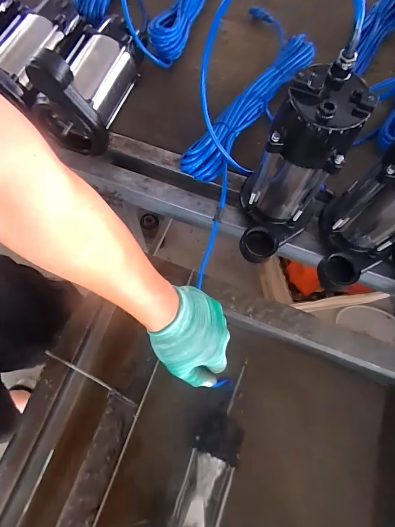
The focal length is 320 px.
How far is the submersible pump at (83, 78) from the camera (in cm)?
52.0
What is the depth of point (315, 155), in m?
0.35
